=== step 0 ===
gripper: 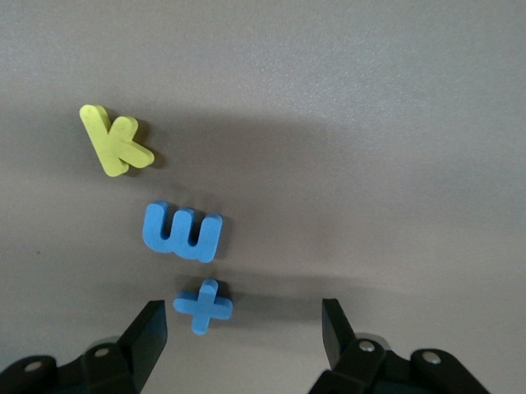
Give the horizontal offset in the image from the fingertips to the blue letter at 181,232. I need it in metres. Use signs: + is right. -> -0.029
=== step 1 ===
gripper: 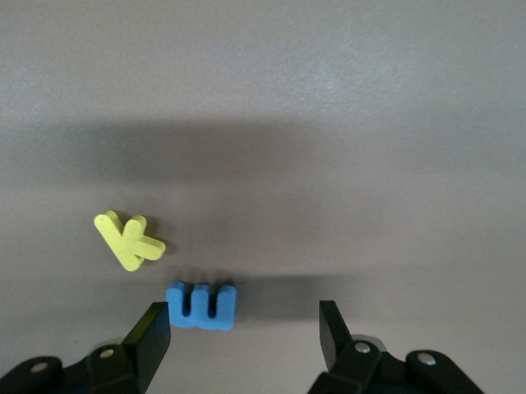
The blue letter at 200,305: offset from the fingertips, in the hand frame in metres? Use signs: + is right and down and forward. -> [-0.023, -0.003, 0.004]
